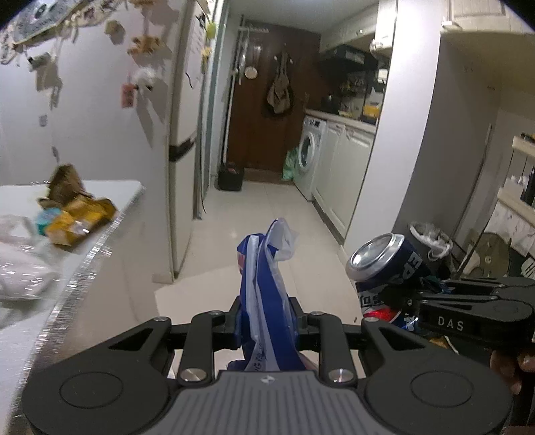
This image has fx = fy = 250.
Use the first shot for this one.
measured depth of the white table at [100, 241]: 271 mm.
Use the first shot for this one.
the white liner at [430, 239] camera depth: 1000 mm.
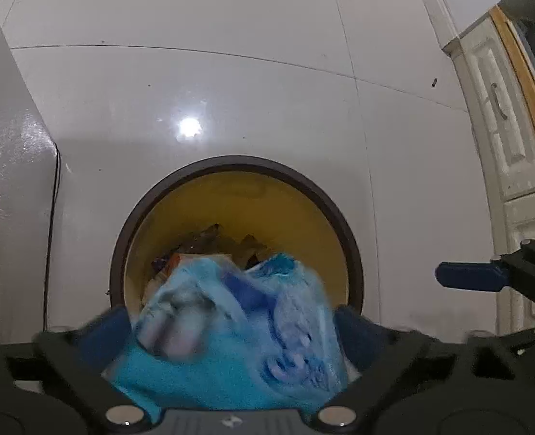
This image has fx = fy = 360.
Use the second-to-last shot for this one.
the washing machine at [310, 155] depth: 2390 mm.
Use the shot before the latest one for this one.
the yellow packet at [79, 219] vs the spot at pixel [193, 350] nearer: The spot at pixel [193, 350].
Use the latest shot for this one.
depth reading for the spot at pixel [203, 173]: 340 mm.
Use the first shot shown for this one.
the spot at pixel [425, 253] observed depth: 1002 mm.
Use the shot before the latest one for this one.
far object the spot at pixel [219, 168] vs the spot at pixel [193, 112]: The spot at pixel [219, 168].
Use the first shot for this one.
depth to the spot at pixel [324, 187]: 2135 mm.
